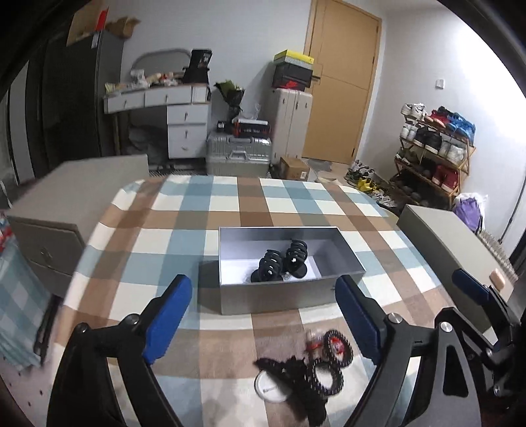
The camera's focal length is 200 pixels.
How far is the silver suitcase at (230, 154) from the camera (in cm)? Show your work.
Actual size ~ 46.2 cm
Edge pixels: (206, 153), (270, 157)
Size in pixels = sqrt((270 - 206)**2 + (157 - 153)**2) = 64 px
Depth = focal length * actual size / size in pixels = 200 * 46.2 / 64 = 144.4 cm
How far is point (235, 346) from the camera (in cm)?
19.6
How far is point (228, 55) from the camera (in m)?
1.388
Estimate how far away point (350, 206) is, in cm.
50.2
